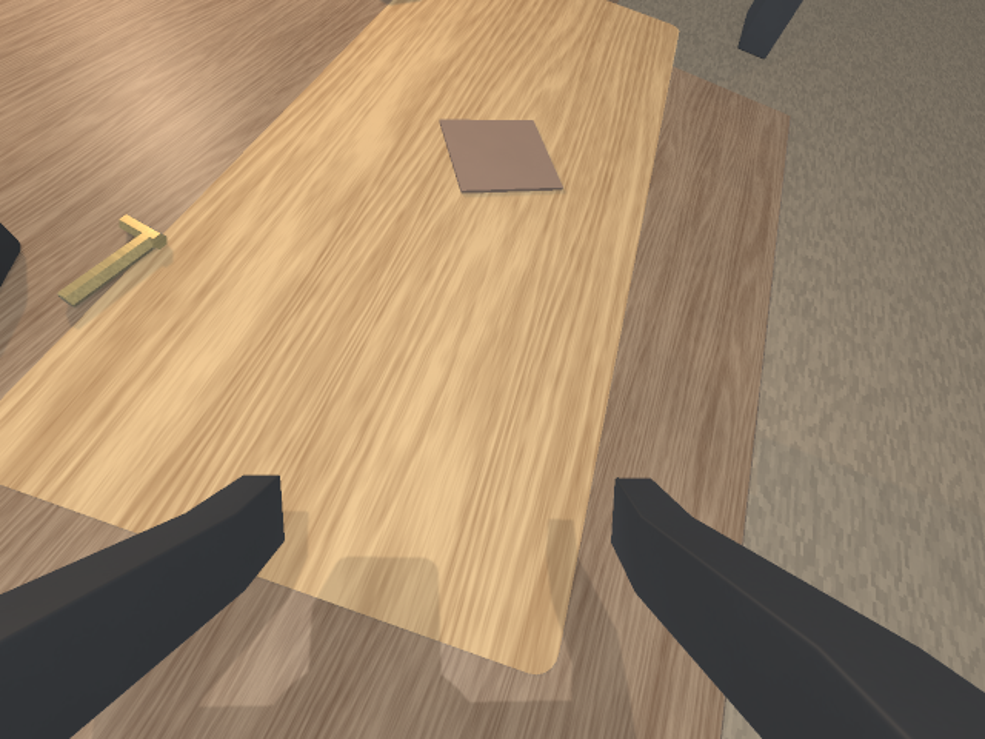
> On which side, left or right, of the fingers is the tile?
Right
> What distance is point (641,199) from the robot's fingertips?
Roughly 26 cm
> Estimate the gripper-frame move that brings the fingertips to the hex key.
16 cm left, 7 cm up, 10 cm forward
> What is the fingertip distance to point (665,297)?
Roughly 20 cm
> my fingertips and point (373,163): how far apart?
Roughly 23 cm
